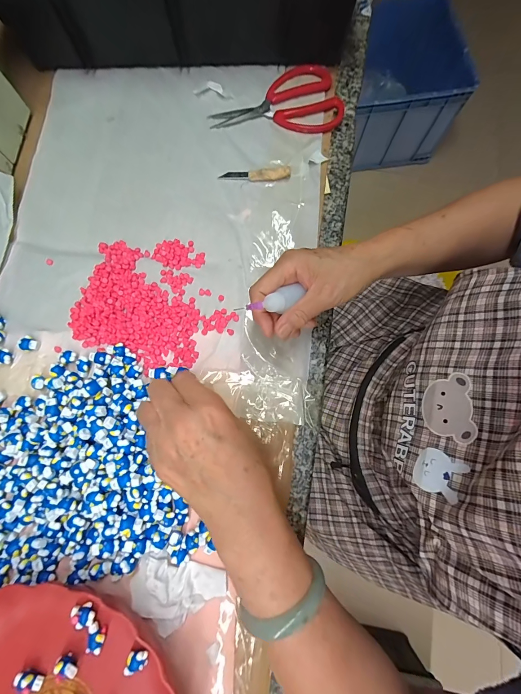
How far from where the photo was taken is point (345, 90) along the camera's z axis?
41.1 centimetres

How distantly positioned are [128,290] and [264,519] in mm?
267

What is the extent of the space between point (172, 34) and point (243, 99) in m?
0.10

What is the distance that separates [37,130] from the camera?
1.291ft

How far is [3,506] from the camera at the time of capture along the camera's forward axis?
0.28m

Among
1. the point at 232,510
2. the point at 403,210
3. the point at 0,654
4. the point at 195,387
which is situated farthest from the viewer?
the point at 403,210

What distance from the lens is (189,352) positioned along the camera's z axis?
1.061ft

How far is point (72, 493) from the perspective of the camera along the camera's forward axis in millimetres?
281

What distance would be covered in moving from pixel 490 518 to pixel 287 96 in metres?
0.49

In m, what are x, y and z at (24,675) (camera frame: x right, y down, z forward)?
(-0.202, 0.281, 0.260)

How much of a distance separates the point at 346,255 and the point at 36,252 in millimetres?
352

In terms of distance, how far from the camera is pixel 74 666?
258 millimetres

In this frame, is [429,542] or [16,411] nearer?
[429,542]

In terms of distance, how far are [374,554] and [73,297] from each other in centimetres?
44.3

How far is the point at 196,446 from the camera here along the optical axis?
0.22 meters

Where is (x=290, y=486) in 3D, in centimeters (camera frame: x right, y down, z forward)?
(3.0, 14.0, 30.4)

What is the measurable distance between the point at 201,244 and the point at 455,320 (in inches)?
10.58

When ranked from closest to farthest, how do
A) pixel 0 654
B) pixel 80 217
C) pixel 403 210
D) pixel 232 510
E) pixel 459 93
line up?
pixel 232 510
pixel 0 654
pixel 80 217
pixel 459 93
pixel 403 210

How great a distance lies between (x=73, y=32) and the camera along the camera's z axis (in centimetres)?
37.8

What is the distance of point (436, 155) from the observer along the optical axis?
1.30 metres

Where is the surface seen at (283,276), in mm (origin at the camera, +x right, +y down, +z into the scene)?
(20, -62, 269)

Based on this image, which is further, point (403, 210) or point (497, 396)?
point (403, 210)
